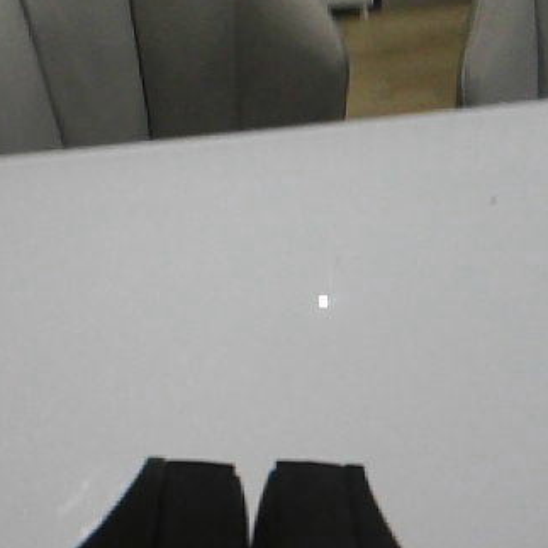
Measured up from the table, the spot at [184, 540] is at 31 cm.
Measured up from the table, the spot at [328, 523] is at 31 cm.
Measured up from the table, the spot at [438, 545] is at 0 cm.
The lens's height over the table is 39 cm.
